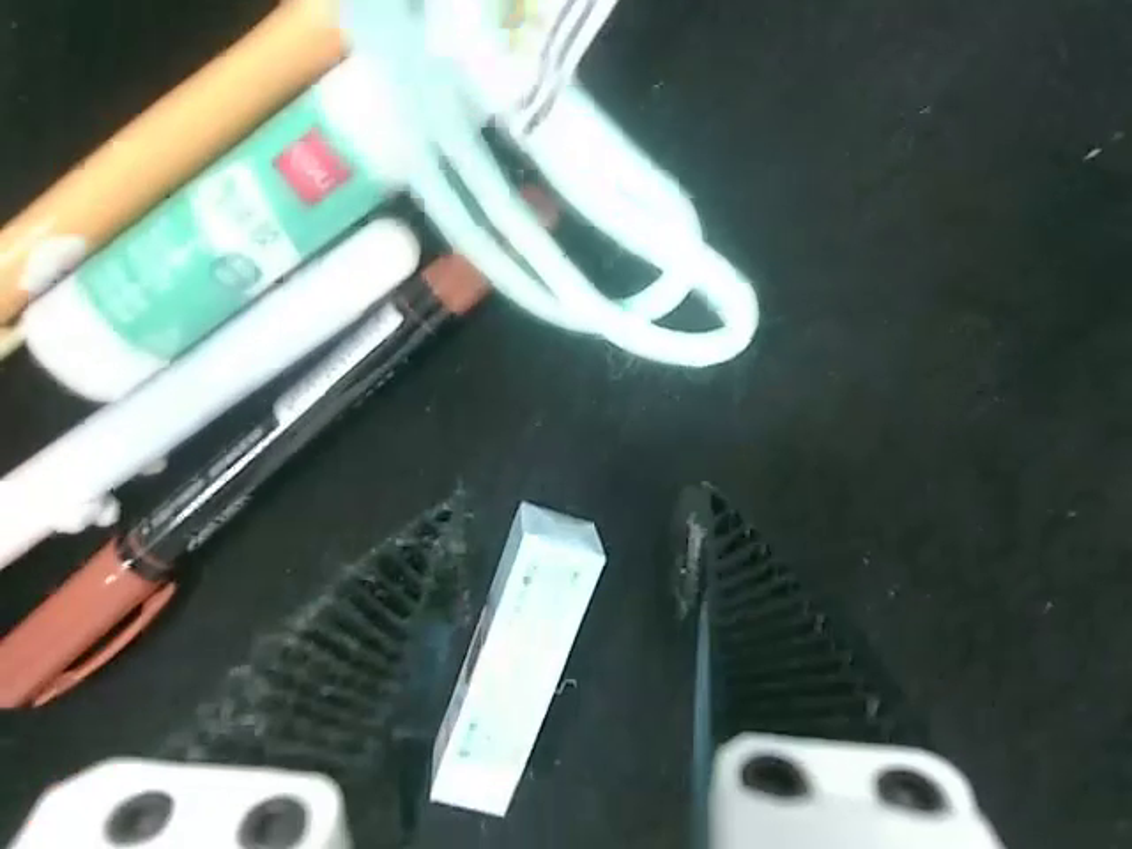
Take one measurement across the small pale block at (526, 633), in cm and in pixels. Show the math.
Actual size ≈ 6.1 cm
Opposite edges: (464, 810), (569, 515)
Size in pixels = √((569 - 464)² + (810 - 515)²) = 313 px
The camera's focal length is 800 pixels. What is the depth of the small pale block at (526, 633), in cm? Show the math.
Depth = focal length · actual size / size in pixels = 800 · 6.1 / 313 = 15.6 cm
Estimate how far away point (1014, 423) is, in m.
0.155
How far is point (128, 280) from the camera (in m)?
0.126
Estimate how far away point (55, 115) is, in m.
0.138
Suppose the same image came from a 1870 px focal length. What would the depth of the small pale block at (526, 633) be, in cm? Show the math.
Depth = focal length · actual size / size in pixels = 1870 · 6.1 / 313 = 36.4 cm
